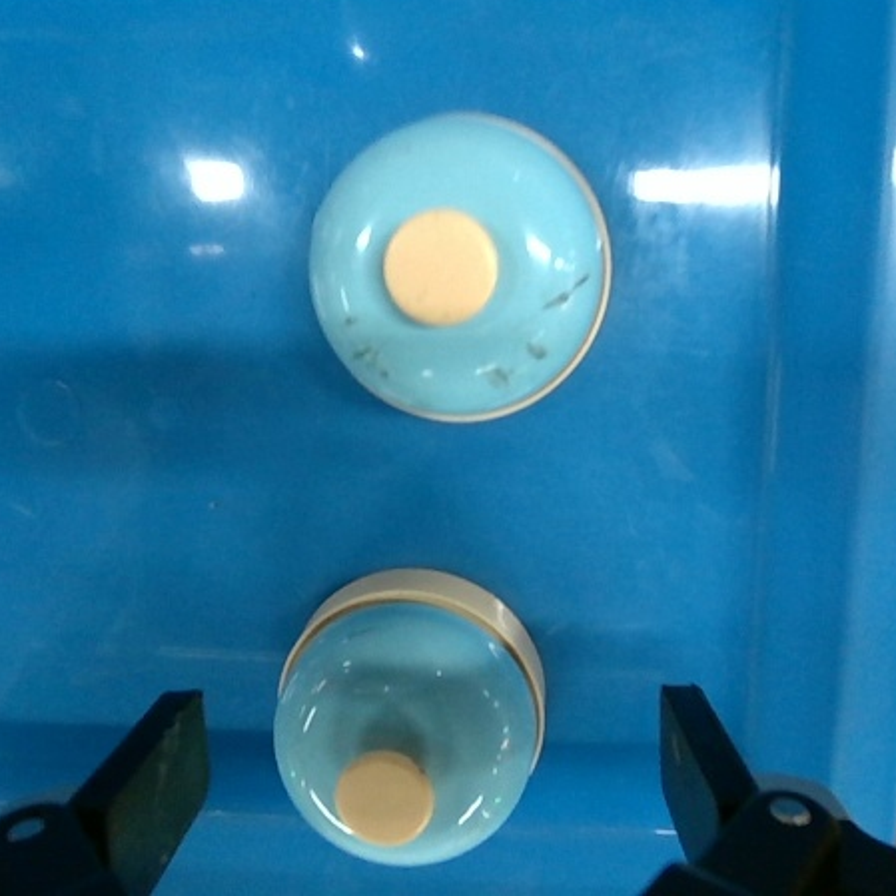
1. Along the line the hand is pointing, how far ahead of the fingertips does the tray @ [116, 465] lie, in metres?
That'd be 0.031 metres.
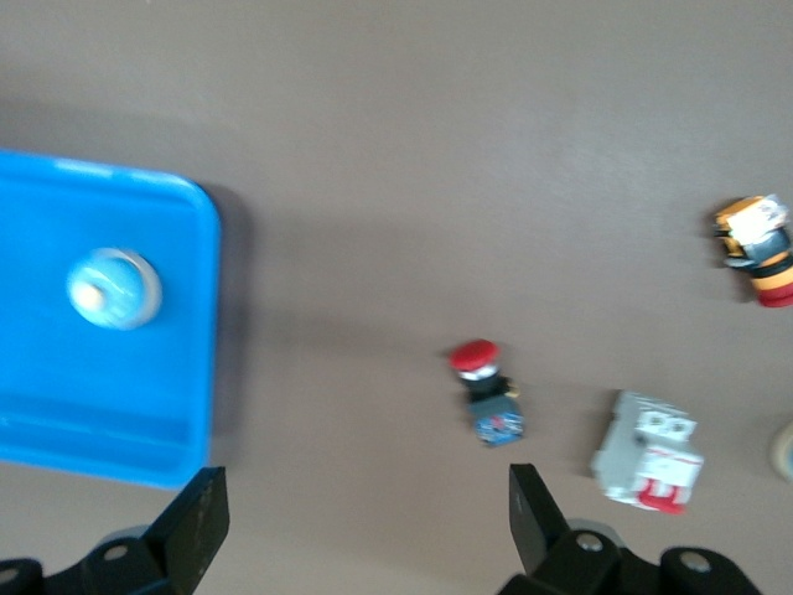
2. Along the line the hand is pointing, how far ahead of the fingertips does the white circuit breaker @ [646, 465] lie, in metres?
That'd be 0.156 metres.
